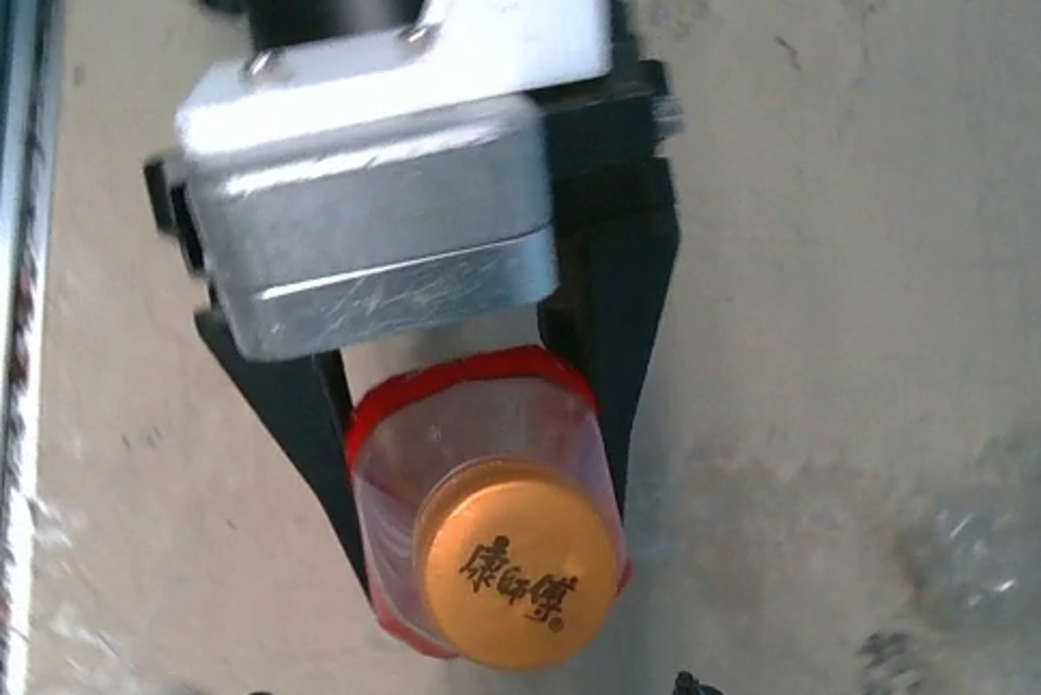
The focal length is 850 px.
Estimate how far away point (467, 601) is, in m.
0.12
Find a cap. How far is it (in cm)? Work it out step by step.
Location: (517, 556)
Endpoints: (469, 464), (560, 662)
Size in the image = √((560 − 469)² + (662 − 464)²) = 218 px
Actual size ≈ 3.1 cm
Depth = focal length × actual size ÷ size in the image = 850 × 3.1 ÷ 218 = 12.1 cm
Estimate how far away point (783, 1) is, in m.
0.48
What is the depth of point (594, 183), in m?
0.16
